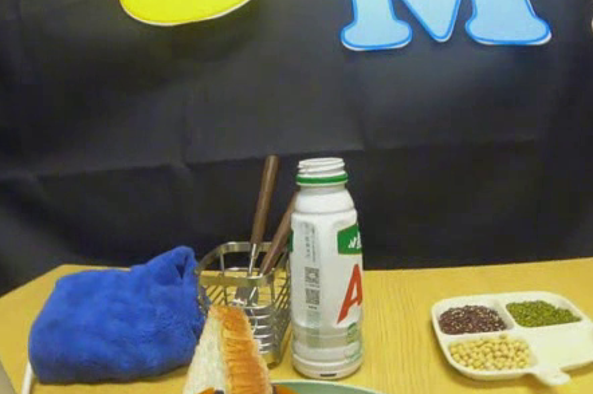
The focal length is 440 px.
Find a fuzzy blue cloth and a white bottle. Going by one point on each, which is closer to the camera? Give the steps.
Fuzzy blue cloth: at (120, 320), depth ≈ 37.4 cm
White bottle: at (322, 224), depth ≈ 32.5 cm
Depths: 32.5 < 37.4
Answer: white bottle
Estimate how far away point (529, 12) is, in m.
0.564
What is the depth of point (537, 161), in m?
0.631
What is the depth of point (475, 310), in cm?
41.3
